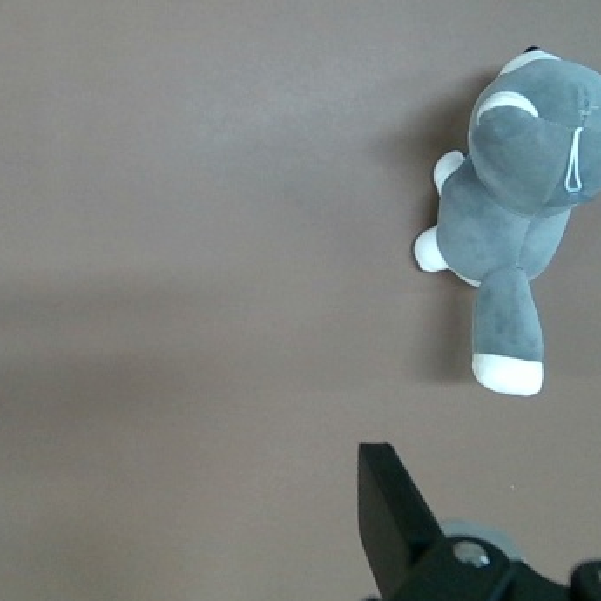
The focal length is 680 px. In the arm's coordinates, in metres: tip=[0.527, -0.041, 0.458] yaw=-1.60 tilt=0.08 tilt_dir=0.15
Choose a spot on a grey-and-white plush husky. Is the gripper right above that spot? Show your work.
Grey-and-white plush husky: pixel (532, 211)
Going straight down, the gripper lands at: (196, 259)
Gap right in the picture ≈ 0.260 m
Gap up in the picture ≈ 0.047 m
Picture right, in the arm's axes = (cos(yaw), sin(yaw)) = (cos(-1.60), sin(-1.60)) = (-0.029, -1.000)
Picture up, in the arm's axes = (-sin(yaw), cos(yaw)) = (1.000, -0.029)
Move = gap right × picture right + gap up × picture up = 0.260 × (-0.029, -1.000) + 0.047 × (1.000, -0.029) = (0.039, -0.261) m
New position = tip + move = (0.527, -0.041) + (0.039, -0.261) = (0.566, -0.302) m
Length of the move = √(0.039² + (-0.261)²) = 0.264 m
Lined up (within 0.02 m)? 0.264 ≥ 0.02, so no
